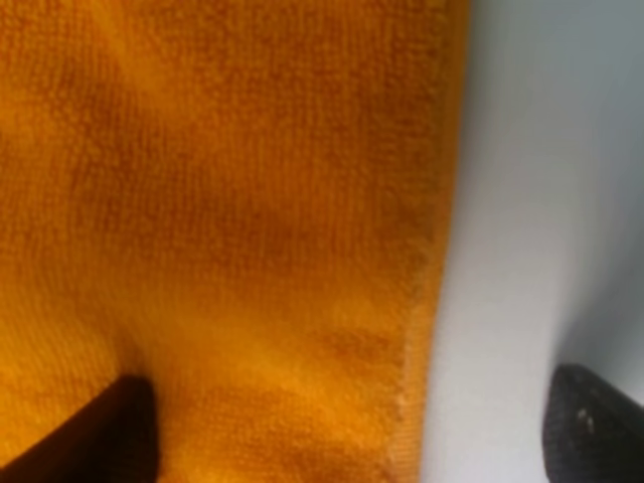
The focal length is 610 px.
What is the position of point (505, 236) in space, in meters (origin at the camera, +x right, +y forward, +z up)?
(0.034, 0.112, 0.000)

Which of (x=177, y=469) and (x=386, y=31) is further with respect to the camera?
(x=177, y=469)

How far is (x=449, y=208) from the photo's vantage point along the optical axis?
111 millimetres

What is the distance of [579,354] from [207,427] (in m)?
0.073

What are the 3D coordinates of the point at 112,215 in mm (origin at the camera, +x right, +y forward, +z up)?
(-37, 109, 4)

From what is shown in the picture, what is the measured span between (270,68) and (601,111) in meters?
0.057

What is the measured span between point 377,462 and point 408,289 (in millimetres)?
37

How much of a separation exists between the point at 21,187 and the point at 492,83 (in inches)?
3.30

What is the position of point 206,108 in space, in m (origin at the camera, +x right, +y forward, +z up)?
(-0.020, 0.105, 0.022)

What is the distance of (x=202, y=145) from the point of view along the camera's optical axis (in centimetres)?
10.7

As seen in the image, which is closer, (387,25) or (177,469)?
(387,25)

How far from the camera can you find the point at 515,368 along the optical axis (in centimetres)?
11.9

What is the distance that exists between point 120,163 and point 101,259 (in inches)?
0.69

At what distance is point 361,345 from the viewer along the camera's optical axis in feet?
0.377

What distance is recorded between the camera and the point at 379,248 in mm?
110

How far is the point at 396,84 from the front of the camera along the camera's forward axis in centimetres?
10.4

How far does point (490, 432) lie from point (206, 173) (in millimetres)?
75

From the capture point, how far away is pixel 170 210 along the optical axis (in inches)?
4.32

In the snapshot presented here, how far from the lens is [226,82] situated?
0.104 m

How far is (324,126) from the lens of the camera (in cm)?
10.5
